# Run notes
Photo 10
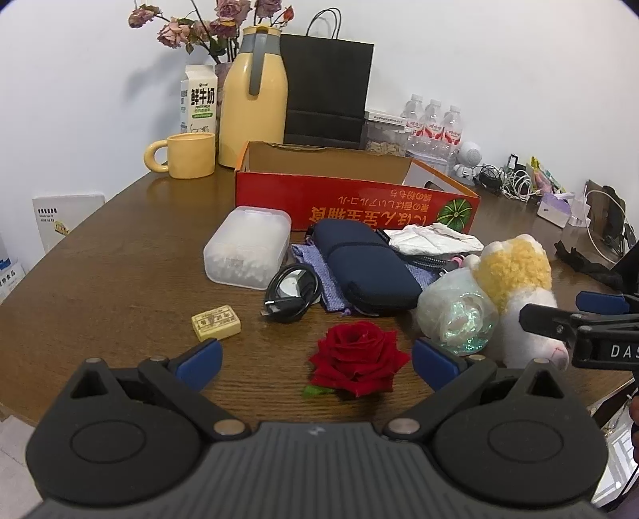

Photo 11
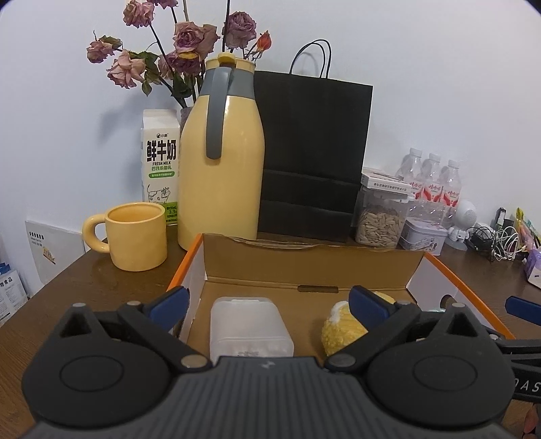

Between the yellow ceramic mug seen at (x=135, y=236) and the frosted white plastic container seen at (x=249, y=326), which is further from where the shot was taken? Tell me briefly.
That would be the yellow ceramic mug.
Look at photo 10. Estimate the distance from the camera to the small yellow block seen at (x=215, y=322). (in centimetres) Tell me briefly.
Around 19.7 cm.
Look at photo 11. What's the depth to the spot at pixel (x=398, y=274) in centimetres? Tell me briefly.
Maybe 33.9 cm.
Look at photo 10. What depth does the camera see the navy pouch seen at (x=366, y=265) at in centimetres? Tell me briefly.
About 24.8 cm from the camera.
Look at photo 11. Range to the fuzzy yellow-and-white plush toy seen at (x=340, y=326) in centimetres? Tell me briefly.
Roughly 20.6 cm from the viewpoint.
